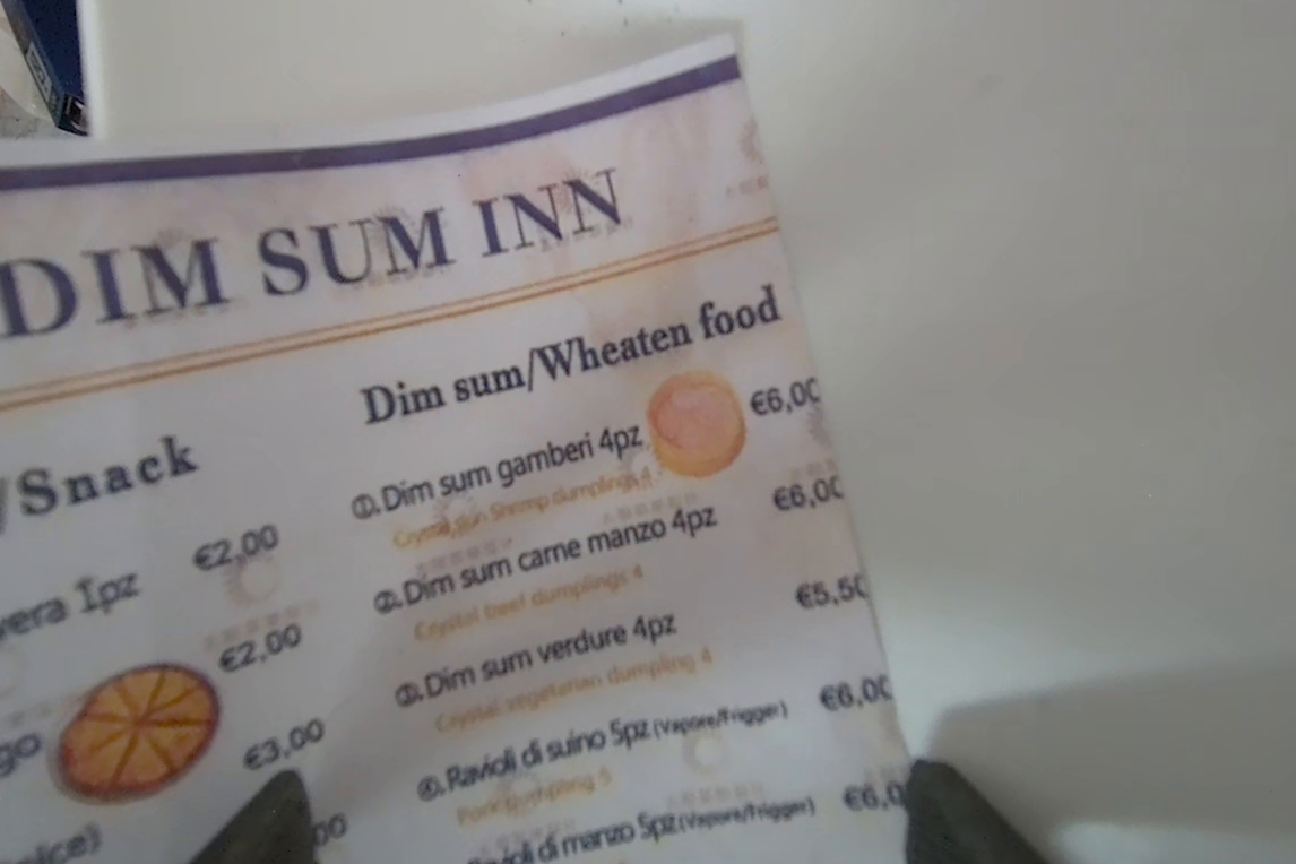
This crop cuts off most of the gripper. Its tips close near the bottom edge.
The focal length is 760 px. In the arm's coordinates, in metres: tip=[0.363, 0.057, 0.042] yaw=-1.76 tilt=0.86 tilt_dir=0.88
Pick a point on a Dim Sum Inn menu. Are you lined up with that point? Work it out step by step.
Dim Sum Inn menu: at (122, 497)
Where the gripper would land if lowered straight down: (647, 798)
Error right in the image ≈ -0.042 m
Error up in the image ≈ 0.038 m
Image right, in the arm's axes = (cos(yaw), sin(yaw)) = (cos(-1.76), sin(-1.76)) = (-0.188, -0.982)
Image up, in the arm's axes = (-sin(yaw), cos(yaw)) = (0.982, -0.188)
Move = error right * image right + error up * image up = -0.042 * (-0.188, -0.982) + 0.038 * (0.982, -0.188) = (0.045, 0.034) m
Target = tip + move = (0.363, 0.057) + (0.045, 0.034) = (0.408, 0.091) m
Length of the move = sqrt(0.045^2 + 0.034^2) = 0.056 m
Lined up (within 0.02 m)? 0.056 >= 0.02, so no
